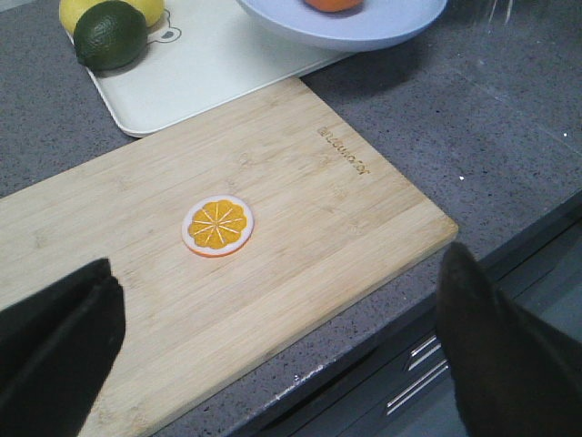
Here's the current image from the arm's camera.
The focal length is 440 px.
**Question:** Tell me how far into the scene the orange slice sits, measured from the camera. Give it in inches. Return JSON.
**Answer:** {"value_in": 14}

**Question:** How far from the camera would you say the point at (444, 187) is in inches? Return JSON.
**Answer:** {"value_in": 15}

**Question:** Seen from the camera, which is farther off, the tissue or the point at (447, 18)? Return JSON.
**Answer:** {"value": null}

